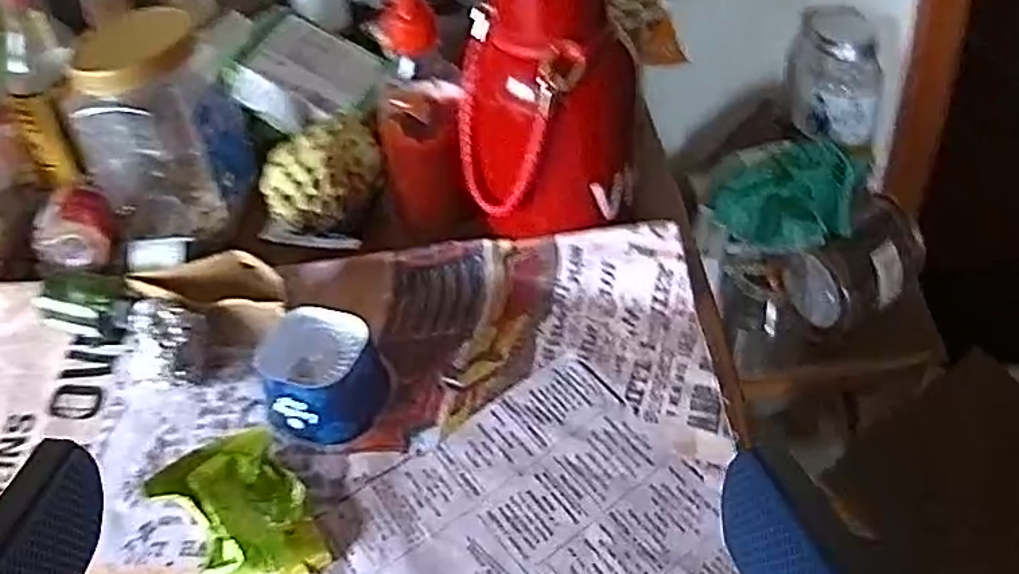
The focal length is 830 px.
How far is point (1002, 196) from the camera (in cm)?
151.1
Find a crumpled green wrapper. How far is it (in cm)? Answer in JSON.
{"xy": [247, 507], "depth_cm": 38.6}
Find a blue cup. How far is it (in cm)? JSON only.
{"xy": [319, 375], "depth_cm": 41.7}
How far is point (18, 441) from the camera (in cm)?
45.9
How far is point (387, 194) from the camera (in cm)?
57.0
